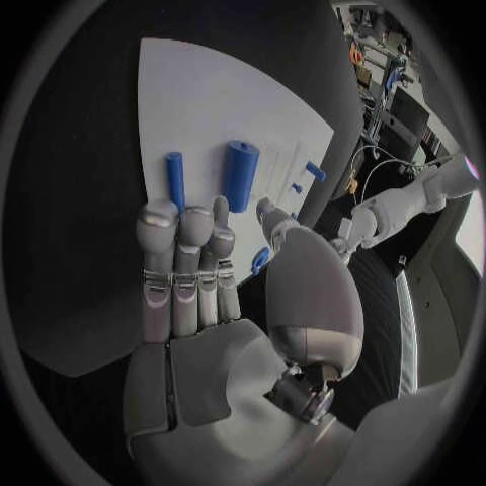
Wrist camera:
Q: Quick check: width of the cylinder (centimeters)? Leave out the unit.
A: 3.2
